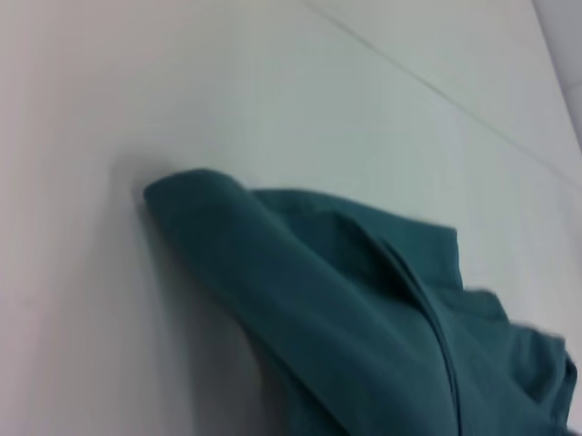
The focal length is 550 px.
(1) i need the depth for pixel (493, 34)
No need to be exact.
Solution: Around 70 cm.
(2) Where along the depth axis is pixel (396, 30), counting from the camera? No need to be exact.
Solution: About 48 cm from the camera.
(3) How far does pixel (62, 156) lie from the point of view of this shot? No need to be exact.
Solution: Maybe 21 cm.
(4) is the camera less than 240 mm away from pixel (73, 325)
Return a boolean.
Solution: true
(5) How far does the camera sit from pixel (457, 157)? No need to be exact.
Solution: Approximately 48 cm.
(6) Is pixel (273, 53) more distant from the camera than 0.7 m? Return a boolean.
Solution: false
